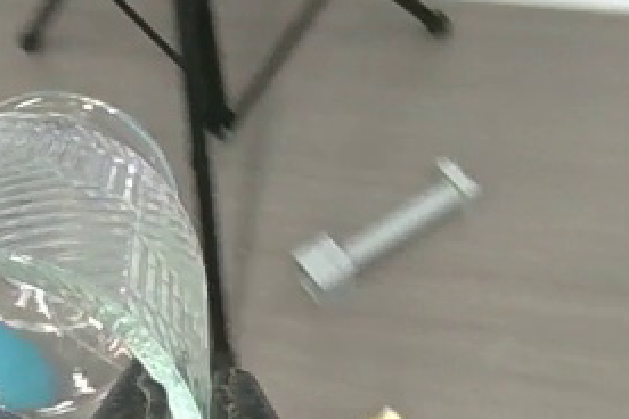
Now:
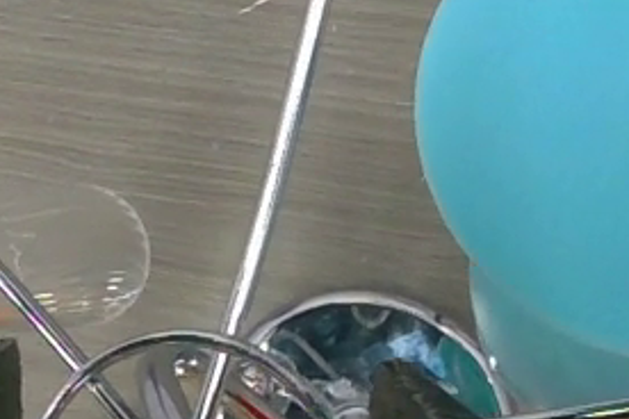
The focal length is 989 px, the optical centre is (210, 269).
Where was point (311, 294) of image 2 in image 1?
out of view
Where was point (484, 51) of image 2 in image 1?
out of view
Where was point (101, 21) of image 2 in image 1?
out of view
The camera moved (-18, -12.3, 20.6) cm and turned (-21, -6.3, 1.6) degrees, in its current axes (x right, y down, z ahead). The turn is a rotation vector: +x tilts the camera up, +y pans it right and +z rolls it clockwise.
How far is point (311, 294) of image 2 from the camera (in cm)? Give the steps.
In image 1: out of view, so can't triangulate
Estimated depth: about 48.5 cm
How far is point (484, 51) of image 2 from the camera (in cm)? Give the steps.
In image 1: out of view, so can't triangulate
Estimated depth: about 14.4 cm
